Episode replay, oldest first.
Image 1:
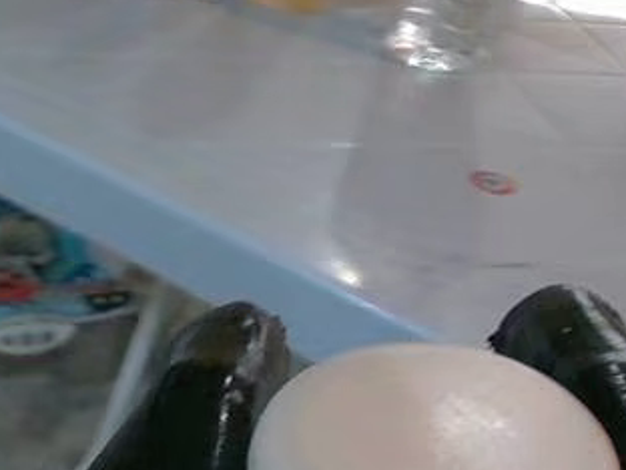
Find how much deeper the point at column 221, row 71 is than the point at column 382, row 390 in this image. Around 396 mm
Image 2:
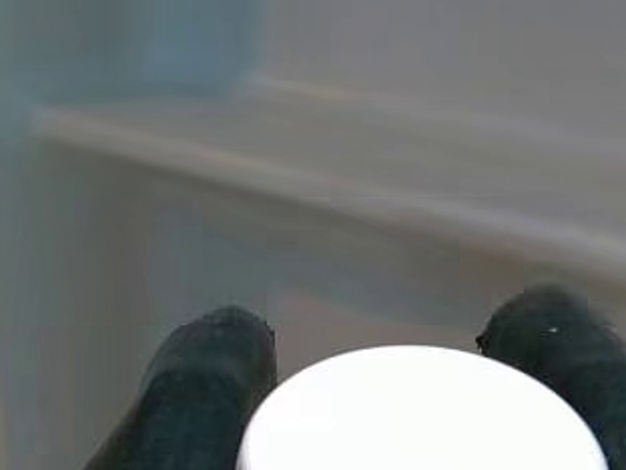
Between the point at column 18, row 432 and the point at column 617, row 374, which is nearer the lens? The point at column 617, row 374
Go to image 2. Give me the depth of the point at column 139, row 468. Around 64 mm
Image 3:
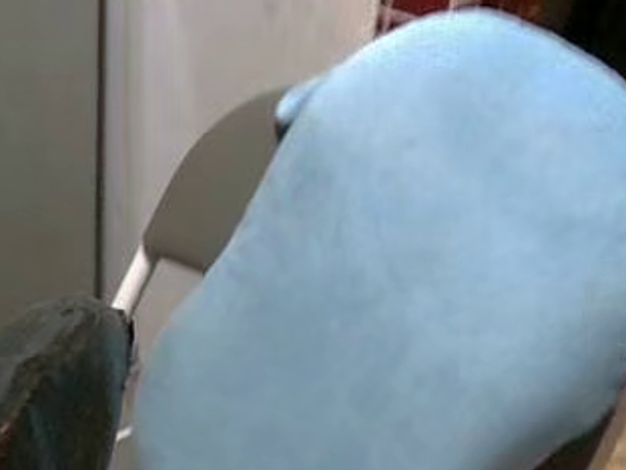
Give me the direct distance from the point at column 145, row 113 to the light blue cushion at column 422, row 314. Around 483 mm
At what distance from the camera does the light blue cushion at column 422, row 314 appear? Around 489 mm
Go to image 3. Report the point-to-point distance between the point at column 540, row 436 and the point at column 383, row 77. Around 254 mm
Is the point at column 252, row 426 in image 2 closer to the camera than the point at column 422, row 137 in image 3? Yes
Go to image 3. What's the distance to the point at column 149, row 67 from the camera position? Around 855 mm
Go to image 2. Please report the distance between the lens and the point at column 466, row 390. Around 69 mm
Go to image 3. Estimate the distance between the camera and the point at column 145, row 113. Around 868 mm
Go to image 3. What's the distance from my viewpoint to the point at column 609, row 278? Around 444 mm
